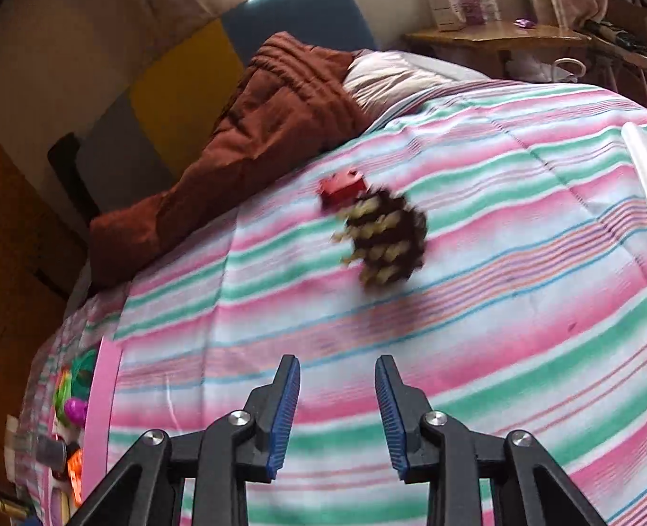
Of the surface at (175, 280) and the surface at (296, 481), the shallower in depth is the surface at (296, 481).
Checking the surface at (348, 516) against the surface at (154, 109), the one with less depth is the surface at (348, 516).
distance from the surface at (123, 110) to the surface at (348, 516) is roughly 1119 mm
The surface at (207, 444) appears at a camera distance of 62 mm.
